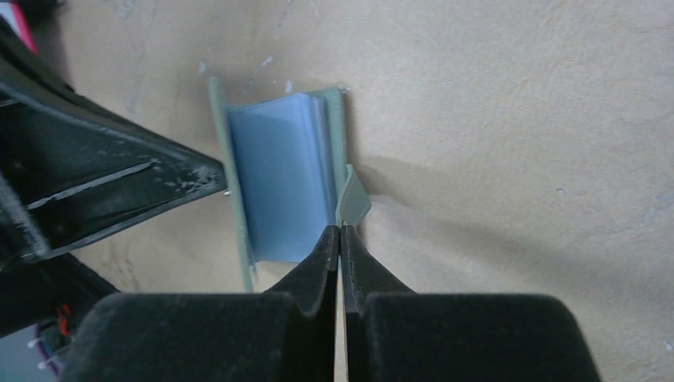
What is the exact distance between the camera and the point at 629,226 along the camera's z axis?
0.476 feet

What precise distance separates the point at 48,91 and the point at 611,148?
0.790 feet

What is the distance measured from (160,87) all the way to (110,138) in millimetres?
119

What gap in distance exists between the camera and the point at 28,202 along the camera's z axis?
140 mm

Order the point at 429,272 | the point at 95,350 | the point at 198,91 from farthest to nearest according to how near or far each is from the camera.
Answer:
the point at 198,91 > the point at 429,272 > the point at 95,350

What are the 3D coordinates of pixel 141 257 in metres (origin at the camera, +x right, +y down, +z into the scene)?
(-0.179, 0.054, 0.304)

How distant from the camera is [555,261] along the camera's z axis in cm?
16.0

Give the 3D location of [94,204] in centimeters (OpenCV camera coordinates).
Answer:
(-11.4, 0.3, 15.6)

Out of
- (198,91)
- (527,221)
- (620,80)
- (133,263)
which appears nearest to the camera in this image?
(620,80)

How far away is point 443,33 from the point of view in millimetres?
162

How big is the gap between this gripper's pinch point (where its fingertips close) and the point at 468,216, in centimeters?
6.9

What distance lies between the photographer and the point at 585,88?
14.3cm

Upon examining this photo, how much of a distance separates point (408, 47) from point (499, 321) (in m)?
0.164

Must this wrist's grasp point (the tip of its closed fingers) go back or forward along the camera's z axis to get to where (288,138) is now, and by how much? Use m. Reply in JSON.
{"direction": "forward", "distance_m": 0.037}

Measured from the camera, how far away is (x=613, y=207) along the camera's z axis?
14.6cm

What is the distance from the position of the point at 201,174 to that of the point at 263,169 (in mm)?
36

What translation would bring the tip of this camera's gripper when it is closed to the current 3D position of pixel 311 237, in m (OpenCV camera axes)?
(-0.016, 0.007, 0.042)

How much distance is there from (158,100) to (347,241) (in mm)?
212

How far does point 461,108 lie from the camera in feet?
0.542

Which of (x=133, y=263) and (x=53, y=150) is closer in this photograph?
(x=53, y=150)

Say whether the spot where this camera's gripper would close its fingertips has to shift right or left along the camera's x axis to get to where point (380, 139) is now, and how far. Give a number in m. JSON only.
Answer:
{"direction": "right", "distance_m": 0.021}

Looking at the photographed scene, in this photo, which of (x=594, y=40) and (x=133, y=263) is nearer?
(x=594, y=40)

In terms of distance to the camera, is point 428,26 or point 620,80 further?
point 428,26

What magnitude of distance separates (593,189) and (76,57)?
380 mm

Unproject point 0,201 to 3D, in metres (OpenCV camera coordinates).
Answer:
(-0.134, 0.002, 0.133)

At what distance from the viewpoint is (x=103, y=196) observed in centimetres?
15.7

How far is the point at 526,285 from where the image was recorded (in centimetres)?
16.8
